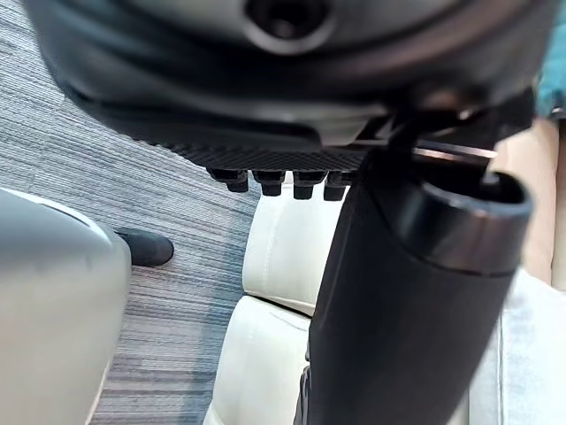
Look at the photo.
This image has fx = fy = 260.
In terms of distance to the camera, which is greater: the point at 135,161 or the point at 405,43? the point at 135,161
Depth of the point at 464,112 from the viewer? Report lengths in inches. 1.9 inches
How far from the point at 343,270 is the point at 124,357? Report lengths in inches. 23.5 inches
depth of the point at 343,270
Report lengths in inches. 2.4 inches
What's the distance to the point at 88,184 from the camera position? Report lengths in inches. 18.3 inches
